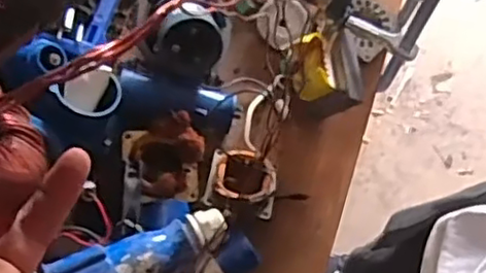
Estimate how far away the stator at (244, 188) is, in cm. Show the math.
Endpoints: (207, 184), (277, 184)
Physical size ≈ 7.8 cm
Size in pixels = 277 − 207 = 70 px
Focal length ≈ 680 px
Distance = focal length × physical size / size in pixels = 680 × 7.8 / 70 = 75.8 cm
